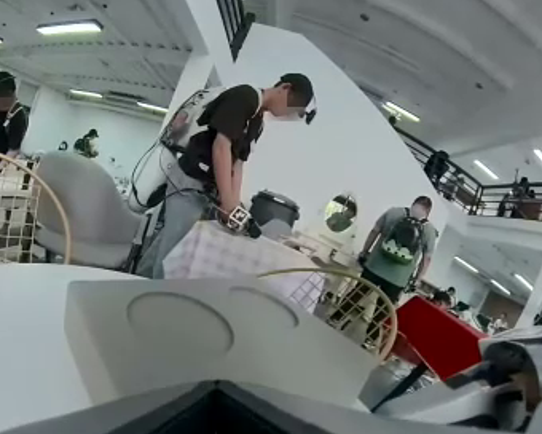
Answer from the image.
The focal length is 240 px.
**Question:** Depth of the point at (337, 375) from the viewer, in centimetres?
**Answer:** The depth is 16.5 centimetres.

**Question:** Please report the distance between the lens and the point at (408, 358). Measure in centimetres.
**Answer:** 100.9 centimetres, roughly.

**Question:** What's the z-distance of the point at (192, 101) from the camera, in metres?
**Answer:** 1.221 metres or so.

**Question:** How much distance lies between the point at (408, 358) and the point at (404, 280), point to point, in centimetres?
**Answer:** approx 138.9 centimetres

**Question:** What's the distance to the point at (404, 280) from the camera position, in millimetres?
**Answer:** It's roughly 2250 millimetres from the lens.

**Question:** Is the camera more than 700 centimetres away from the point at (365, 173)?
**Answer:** No

